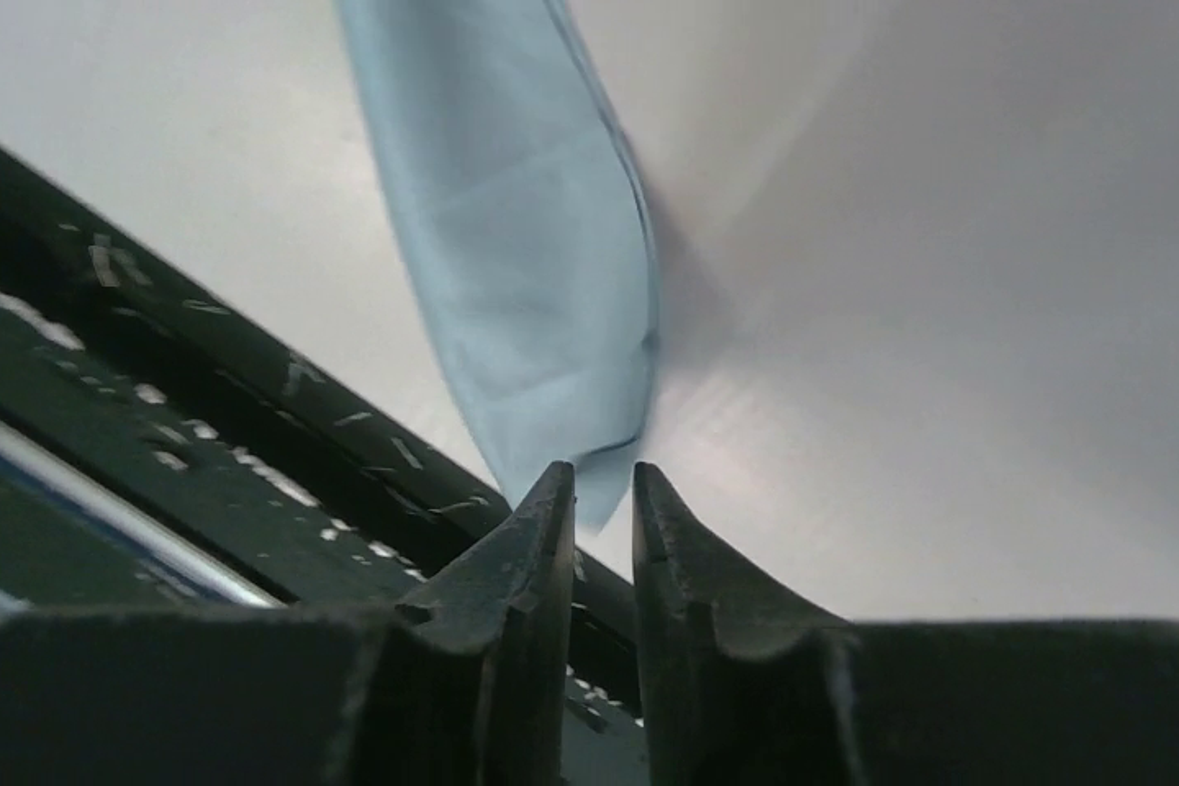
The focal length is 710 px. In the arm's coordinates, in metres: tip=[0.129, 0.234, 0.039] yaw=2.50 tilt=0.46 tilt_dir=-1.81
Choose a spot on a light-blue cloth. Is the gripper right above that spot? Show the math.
Light-blue cloth: at (505, 167)
Going straight down, the gripper lands at: (627, 404)
Gap right in the picture ≈ -0.028 m
Gap up in the picture ≈ 0.056 m
Picture right, in the arm's axes = (cos(yaw), sin(yaw)) = (cos(2.50), sin(2.50)) = (-0.801, 0.598)
Picture up, in the arm's axes = (-sin(yaw), cos(yaw)) = (-0.598, -0.801)
Move = gap right × picture right + gap up × picture up = -0.028 × (-0.801, 0.598) + 0.056 × (-0.598, -0.801) = (-0.011, -0.062) m
New position = tip + move = (0.129, 0.234) + (-0.011, -0.062) = (0.118, 0.172) m
Distance to move = √((-0.011)² + (-0.062)²) = 0.063 m
Lined up (within 0.02 m)? 0.063 ≥ 0.02, so no
